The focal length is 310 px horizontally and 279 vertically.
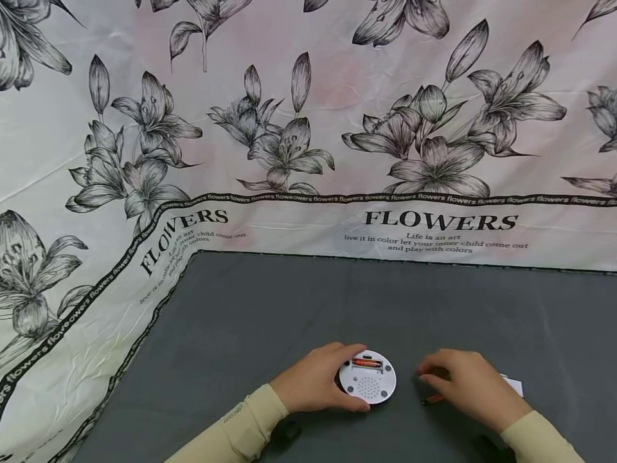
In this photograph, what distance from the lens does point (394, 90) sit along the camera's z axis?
523 millimetres

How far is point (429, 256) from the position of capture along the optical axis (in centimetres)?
74.8

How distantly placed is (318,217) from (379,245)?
0.166 meters

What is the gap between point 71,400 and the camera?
16.82 inches

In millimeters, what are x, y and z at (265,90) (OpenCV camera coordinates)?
(-76, -272, 541)

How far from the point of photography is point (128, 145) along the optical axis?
0.545 metres

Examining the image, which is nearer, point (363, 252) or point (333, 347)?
point (333, 347)

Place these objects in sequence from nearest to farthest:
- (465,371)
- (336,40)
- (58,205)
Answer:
(58,205) < (465,371) < (336,40)

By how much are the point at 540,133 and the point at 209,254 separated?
765 millimetres

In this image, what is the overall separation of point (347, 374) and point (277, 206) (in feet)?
1.313

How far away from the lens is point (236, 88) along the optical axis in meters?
0.547

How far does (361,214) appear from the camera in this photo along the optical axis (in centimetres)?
69.9

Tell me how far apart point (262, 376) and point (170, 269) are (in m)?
0.334

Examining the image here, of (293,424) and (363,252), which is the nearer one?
(293,424)

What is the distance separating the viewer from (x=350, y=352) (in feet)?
1.713

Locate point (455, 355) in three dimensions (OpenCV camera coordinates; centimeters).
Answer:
(21.0, 19.9, 46.2)

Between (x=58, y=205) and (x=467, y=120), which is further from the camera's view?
(x=467, y=120)

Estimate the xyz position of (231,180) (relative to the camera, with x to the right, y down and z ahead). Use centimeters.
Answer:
(-17.0, -12.3, 67.2)

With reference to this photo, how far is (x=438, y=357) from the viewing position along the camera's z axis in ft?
1.570

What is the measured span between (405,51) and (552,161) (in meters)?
0.336

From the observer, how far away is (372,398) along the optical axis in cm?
48.9

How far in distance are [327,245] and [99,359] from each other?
0.517 m

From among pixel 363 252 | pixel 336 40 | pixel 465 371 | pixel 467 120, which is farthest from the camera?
pixel 363 252
